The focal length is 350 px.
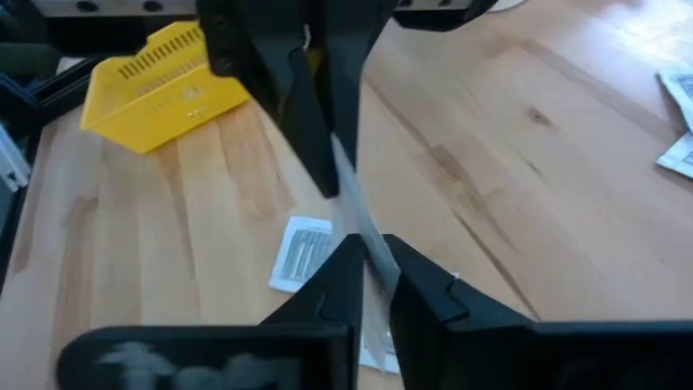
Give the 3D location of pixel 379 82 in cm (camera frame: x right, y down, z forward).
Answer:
(2.9, -9.4, 29.8)

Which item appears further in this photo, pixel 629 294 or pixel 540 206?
pixel 540 206

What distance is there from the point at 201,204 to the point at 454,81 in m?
0.222

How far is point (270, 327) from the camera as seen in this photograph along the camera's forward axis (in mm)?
36

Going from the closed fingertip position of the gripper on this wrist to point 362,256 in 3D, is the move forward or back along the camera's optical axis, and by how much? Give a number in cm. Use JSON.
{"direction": "back", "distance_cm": 1.8}

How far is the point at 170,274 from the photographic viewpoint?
257 mm

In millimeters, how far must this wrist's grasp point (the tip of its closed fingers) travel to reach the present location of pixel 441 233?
110

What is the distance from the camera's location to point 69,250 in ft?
1.011

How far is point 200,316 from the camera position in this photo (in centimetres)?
23.0

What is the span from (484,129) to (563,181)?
60 mm

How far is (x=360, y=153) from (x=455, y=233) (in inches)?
3.70

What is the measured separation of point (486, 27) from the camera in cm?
29.3

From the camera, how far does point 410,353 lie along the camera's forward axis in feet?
0.262

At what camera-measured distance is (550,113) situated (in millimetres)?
229

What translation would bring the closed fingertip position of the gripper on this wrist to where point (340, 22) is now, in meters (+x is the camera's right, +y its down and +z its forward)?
(-0.012, -0.078, 0.013)

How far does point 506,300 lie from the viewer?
0.586 ft

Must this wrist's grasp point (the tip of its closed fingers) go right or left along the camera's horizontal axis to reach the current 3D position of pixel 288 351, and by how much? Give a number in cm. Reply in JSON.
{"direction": "left", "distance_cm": 1.6}

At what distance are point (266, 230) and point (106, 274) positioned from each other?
141 mm

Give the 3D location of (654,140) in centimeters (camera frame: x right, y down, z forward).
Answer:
(17.5, -3.0, 19.8)

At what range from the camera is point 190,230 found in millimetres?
276

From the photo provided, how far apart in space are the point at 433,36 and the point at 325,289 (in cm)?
29.7

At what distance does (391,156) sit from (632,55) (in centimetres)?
17.1

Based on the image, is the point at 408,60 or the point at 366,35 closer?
the point at 366,35

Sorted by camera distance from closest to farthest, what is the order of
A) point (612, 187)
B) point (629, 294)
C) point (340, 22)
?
point (340, 22) → point (629, 294) → point (612, 187)

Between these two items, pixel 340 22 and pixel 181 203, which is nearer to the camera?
pixel 340 22

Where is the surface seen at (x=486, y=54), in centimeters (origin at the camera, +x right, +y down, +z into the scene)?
(11.1, -10.9, 27.6)

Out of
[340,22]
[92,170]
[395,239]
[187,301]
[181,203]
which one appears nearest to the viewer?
[395,239]
